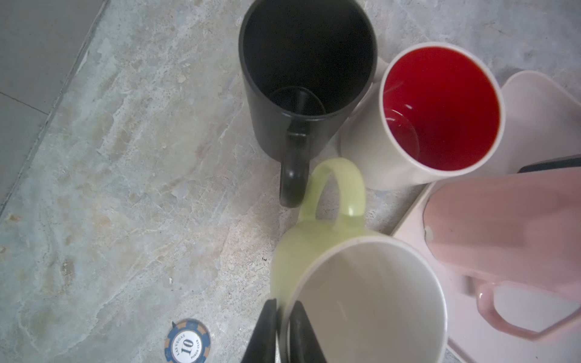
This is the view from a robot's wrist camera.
Which way, up or down in the image, would the red-lined mug have to slide to end up at the poker chip? down
Would 20 centimeters of travel straight ahead put the fingertips further forward than the red-lined mug? Return a boolean. True
in the photo, which way should the gripper shift sideways to get out of the way of the red-lined mug? left
To put the red-lined mug where the poker chip is, should it go right or left in the photo? left
